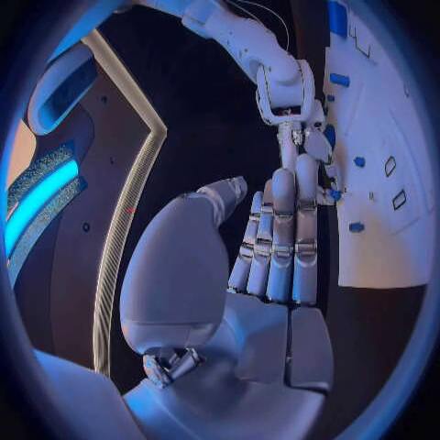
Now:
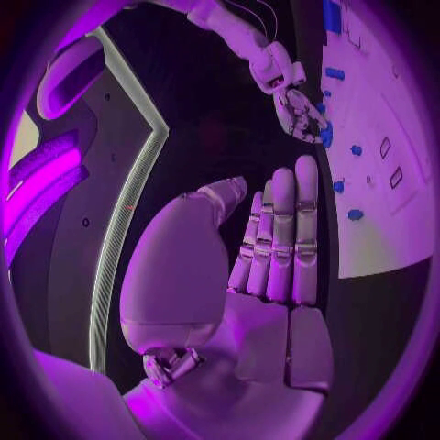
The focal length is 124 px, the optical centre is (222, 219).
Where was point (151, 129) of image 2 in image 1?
[149, 130]
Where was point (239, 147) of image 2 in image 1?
[239, 146]
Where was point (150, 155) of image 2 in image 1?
[149, 155]
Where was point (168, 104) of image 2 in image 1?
[166, 103]
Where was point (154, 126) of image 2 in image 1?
[152, 127]
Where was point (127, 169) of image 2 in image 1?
[126, 170]
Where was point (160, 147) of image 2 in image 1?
[159, 147]
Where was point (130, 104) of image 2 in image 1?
[128, 104]
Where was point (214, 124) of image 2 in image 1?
[213, 123]
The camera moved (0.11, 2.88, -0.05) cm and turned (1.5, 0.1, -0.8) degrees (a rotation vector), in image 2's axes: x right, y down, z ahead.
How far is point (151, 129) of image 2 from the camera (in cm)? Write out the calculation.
Same point in image 1: (149, 130)
Lens distortion: too large to triangulate
Depth ≈ 121.7 cm
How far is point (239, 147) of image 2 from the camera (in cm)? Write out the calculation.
Same point in image 1: (239, 146)
Lens distortion: too large to triangulate
Depth ≈ 89.4 cm
